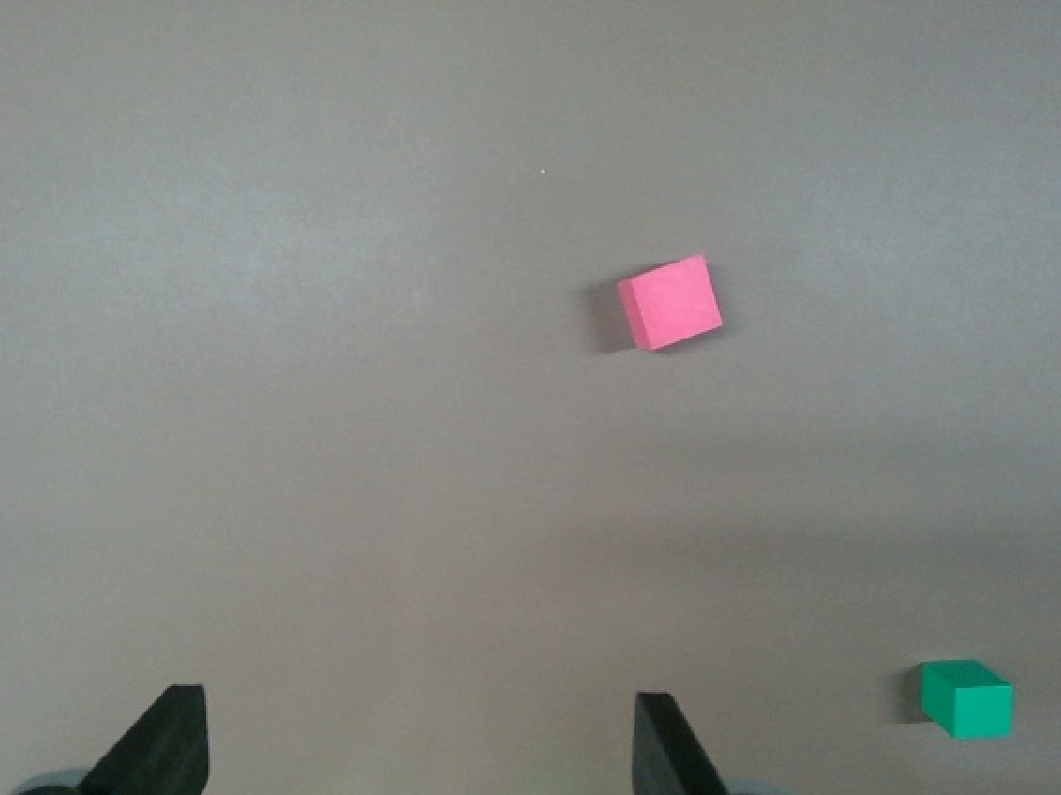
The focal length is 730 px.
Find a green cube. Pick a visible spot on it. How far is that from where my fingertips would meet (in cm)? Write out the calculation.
Where the fingertips would meet: at (421, 732), depth ≈ 16.4 cm
Green cube: at (968, 698), depth ≈ 63.6 cm
Ahead = object depth - fingertip depth = 63.6 - 16.4 = 47.2 cm
Right of the fingertips ≈ 45.3 cm
Down from the fingertips ≈ 15.0 cm
Distance = √(ahead² + right² + down²) = √(47.2² + 45.3² + 15.0²) = 67.1 cm
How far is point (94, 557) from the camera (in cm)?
69.3
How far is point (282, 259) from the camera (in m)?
0.636
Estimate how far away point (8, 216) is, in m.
0.638
